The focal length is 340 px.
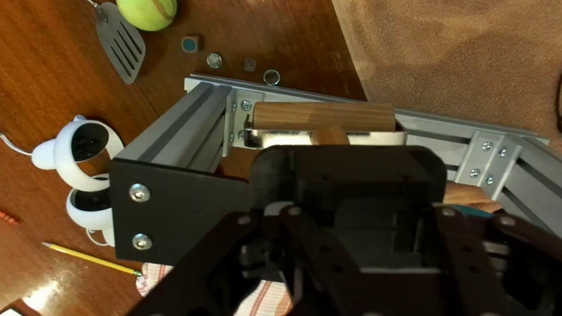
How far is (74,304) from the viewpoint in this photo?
25.46 inches

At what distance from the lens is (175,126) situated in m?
0.27

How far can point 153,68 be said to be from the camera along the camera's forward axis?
450 mm

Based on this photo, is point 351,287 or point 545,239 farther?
point 545,239

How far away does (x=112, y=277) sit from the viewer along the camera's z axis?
2.016 feet

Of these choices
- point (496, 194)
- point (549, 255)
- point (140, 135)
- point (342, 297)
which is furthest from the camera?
point (496, 194)

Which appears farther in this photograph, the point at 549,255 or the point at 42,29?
the point at 42,29

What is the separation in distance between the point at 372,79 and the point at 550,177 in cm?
22.5

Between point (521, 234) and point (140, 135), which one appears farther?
point (140, 135)

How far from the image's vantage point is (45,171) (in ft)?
1.71

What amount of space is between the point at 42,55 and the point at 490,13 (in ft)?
1.86

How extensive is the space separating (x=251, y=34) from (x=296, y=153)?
1.029ft

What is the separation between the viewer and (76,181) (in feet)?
1.40

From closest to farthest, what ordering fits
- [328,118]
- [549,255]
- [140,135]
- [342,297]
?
1. [342,297]
2. [549,255]
3. [328,118]
4. [140,135]

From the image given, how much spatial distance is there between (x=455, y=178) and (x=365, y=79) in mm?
182

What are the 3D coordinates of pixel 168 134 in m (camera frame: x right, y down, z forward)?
(-0.086, -0.019, 0.260)

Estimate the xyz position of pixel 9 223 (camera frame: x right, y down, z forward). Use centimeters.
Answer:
(-45.0, 10.9, 56.6)

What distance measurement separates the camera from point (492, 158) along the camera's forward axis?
1.404ft

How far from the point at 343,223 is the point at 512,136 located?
38.8cm

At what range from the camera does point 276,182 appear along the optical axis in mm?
173

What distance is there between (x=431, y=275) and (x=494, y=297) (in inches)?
0.78

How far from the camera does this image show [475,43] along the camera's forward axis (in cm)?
41.4

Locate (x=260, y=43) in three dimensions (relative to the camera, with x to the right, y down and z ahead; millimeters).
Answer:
(-26, -147, 431)
